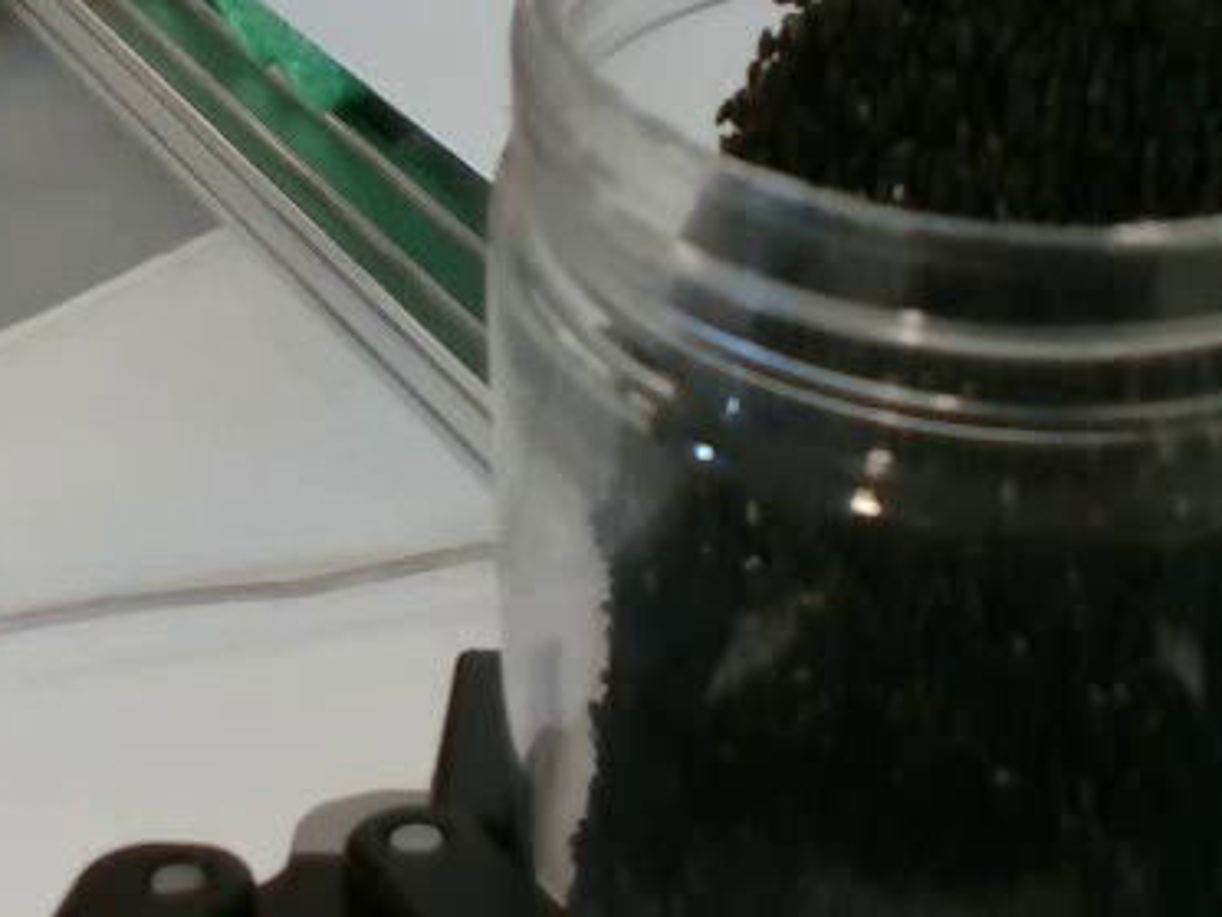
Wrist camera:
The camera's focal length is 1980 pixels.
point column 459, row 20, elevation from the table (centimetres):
0.0
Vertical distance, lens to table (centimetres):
25.6
